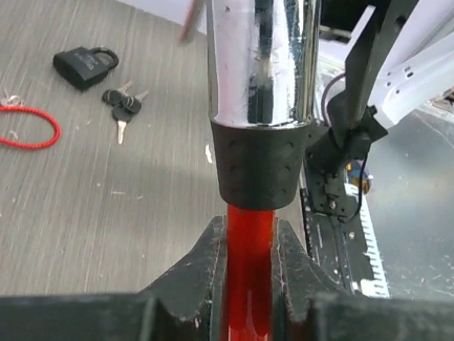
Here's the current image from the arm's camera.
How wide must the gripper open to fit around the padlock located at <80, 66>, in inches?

2.3

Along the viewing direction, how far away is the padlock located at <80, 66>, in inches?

21.5

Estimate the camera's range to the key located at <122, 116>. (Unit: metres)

0.561

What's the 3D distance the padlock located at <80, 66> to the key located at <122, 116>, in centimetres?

8.5

